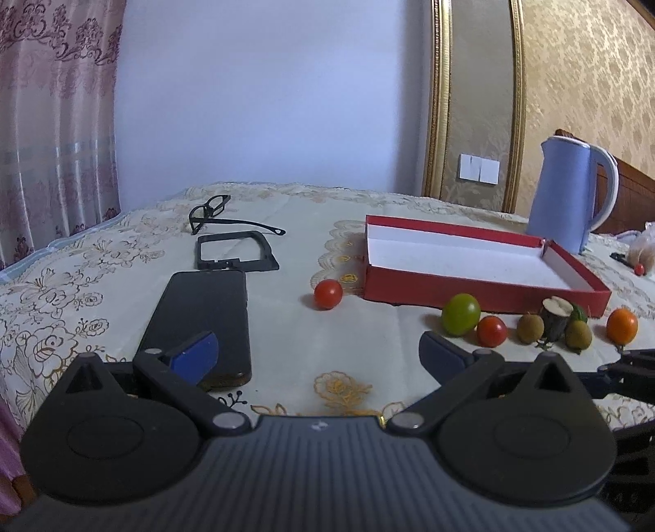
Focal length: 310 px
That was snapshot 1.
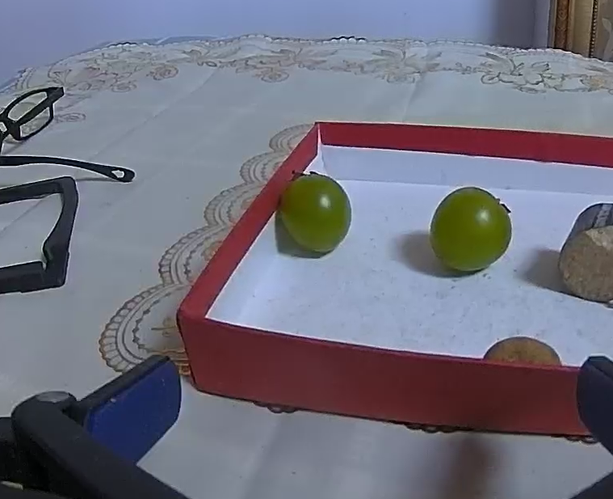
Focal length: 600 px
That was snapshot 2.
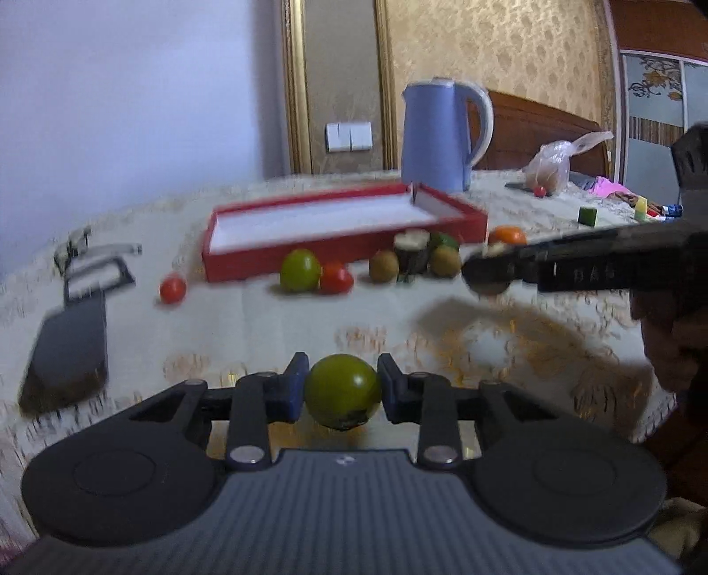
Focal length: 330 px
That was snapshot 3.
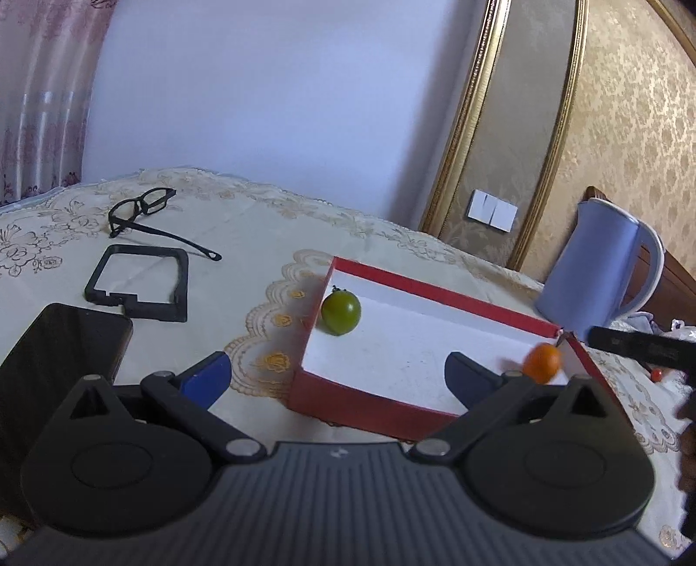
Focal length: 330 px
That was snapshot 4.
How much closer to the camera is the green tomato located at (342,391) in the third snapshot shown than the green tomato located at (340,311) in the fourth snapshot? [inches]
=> 5.4
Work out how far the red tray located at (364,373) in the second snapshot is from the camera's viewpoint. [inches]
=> 7.0
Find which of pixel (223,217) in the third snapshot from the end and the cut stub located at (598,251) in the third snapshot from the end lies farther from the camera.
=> pixel (223,217) in the third snapshot from the end
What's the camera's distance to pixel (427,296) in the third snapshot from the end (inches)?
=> 9.6
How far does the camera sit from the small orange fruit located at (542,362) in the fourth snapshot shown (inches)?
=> 9.2
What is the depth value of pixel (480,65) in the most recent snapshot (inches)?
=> 28.9
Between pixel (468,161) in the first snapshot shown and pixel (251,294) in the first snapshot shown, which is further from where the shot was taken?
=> pixel (468,161) in the first snapshot shown
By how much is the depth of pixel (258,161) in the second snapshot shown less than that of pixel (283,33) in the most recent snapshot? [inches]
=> 15.0
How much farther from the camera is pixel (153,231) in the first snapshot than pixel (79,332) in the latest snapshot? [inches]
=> 10.8
